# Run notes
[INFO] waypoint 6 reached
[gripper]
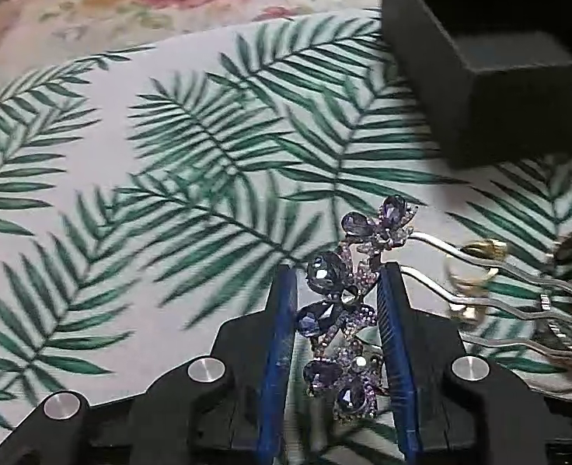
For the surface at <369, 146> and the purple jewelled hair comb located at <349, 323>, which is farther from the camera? the surface at <369, 146>
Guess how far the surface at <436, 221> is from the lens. 19.3cm
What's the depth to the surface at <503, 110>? 17.5cm
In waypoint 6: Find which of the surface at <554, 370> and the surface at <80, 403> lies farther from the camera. the surface at <554, 370>
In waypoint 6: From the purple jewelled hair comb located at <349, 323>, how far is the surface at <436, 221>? 8.5cm
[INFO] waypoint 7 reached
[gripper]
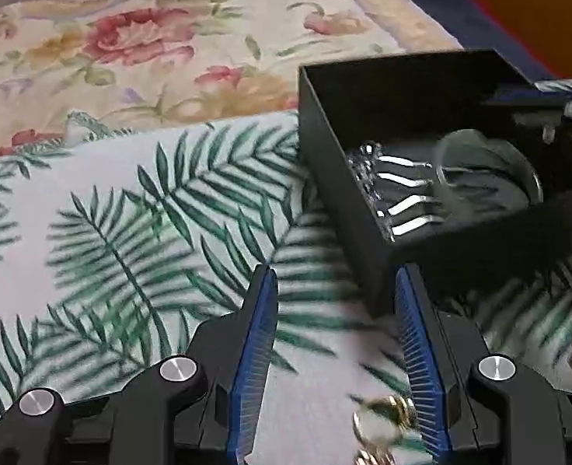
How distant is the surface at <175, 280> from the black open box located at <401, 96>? 16.5cm
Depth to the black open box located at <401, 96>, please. 26.9cm
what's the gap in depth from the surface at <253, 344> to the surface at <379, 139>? 18.6cm
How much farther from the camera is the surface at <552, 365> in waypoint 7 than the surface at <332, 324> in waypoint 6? 5.9cm
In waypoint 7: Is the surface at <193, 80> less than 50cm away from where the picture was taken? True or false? false
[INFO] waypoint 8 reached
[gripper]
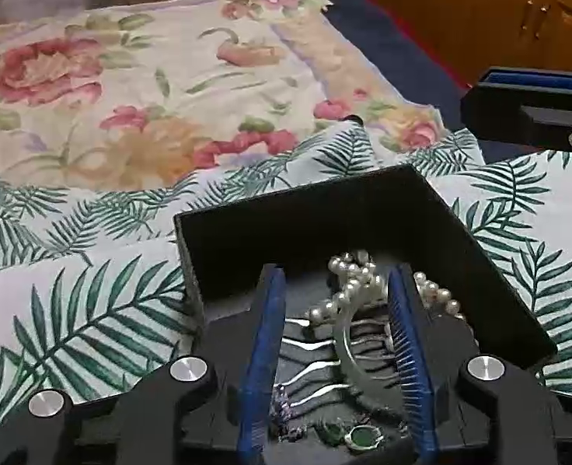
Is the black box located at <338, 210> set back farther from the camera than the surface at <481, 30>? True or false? false
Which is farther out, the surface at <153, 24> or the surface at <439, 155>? the surface at <153, 24>
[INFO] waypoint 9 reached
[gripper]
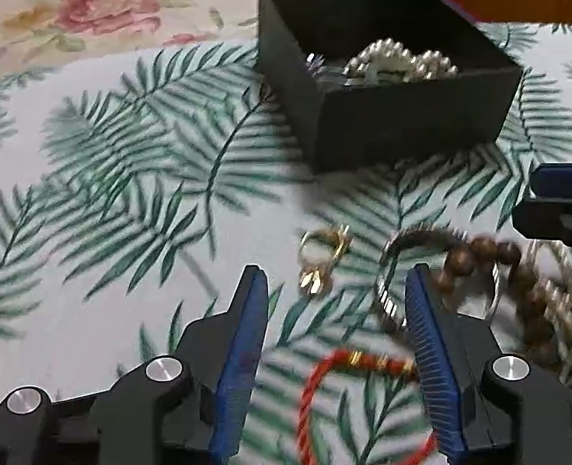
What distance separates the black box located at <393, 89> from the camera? 22.1cm
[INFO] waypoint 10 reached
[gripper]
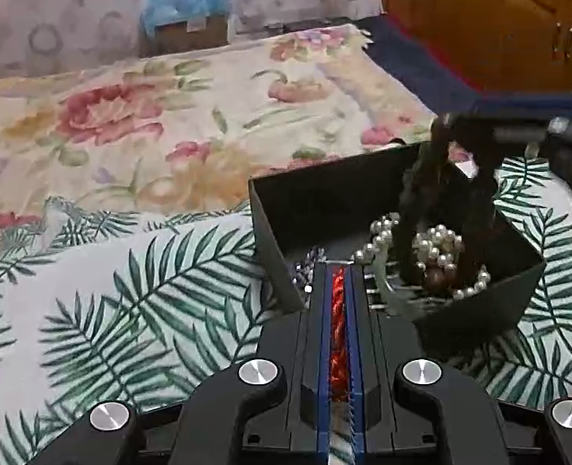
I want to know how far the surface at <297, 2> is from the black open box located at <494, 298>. 206.6cm
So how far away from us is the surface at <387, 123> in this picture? 98.4cm
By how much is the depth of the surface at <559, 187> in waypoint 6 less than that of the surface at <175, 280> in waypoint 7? 3.2cm
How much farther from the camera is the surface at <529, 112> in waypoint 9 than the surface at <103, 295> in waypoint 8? 6.1cm
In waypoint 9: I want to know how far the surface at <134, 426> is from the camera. 7.0cm
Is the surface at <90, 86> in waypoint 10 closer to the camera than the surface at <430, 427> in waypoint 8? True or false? false
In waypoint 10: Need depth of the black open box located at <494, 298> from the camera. 22.3cm
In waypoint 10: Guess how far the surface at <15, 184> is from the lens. 85.3cm
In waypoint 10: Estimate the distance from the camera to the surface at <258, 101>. 109.1cm
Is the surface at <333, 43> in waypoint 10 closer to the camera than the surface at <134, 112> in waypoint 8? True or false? false
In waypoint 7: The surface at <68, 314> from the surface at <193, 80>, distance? 73.6cm
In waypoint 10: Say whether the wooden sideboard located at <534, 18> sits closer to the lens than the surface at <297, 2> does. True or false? true
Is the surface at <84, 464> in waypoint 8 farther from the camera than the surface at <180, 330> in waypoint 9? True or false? false
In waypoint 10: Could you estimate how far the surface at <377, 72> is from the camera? 119.9cm
